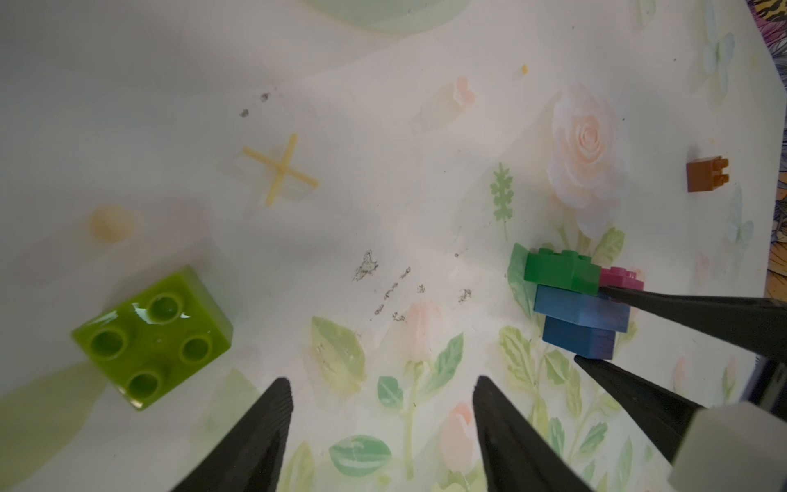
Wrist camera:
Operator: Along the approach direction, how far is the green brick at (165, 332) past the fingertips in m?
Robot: Roughly 0.006 metres
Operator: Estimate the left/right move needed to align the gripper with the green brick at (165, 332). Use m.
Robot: 0.073 metres left
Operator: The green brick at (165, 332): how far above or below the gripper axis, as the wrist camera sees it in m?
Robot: 0.021 metres up
